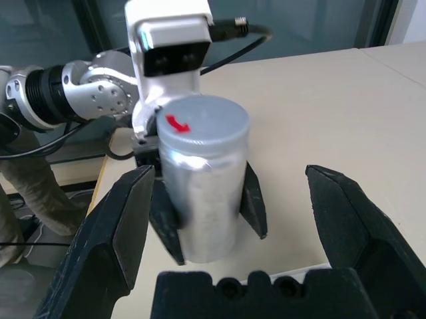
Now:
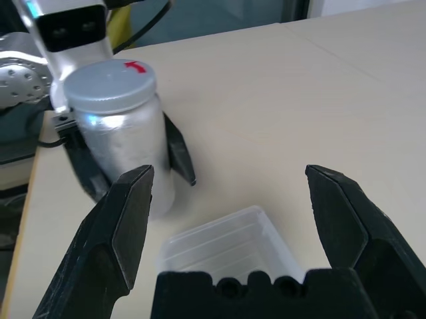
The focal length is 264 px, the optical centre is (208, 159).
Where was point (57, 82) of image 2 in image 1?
[142, 103]
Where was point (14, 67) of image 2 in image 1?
[105, 83]
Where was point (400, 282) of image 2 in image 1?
on the gripper
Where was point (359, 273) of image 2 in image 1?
on the gripper
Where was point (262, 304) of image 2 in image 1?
on the gripper
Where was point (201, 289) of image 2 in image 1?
on the gripper
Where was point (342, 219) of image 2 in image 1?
on the gripper
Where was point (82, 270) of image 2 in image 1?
on the gripper
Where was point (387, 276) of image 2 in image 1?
on the gripper
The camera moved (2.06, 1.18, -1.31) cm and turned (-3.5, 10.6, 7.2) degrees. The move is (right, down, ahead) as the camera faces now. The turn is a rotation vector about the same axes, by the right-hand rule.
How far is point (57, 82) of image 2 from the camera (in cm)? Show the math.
Same point in image 1: (142, 103)
Lens distortion: small
With the camera's turn undone = (142, 103) rotated by (3.5, -10.6, -7.2) degrees = (77, 94)
Shift in x = 77 - 57 = 20 px
Pixels from centre = 77 - 208 = -131 px
Depth = (focal length * move right - pixels from centre * move ahead) / shift = (264 * 2.06 - (-131) * (-1.31)) / 20 = (543.84 - 171.61) / 20 = 372.23 / 20 = 18.6 cm
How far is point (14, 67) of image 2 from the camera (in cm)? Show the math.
Same point in image 1: (105, 83)
Lens distortion: small
With the camera's turn undone = (105, 83) rotated by (3.5, -10.6, -7.2) degrees = (30, 75)
Shift in x = 30 - 14 = 16 px
Pixels from centre = 30 - 208 = -178 px
Depth = (focal length * move right - pixels from centre * move ahead) / shift = (264 * 2.06 - (-178) * (-1.31)) / 16 = (543.84 - 233.18) / 16 = 310.66 / 16 = 19.4 cm
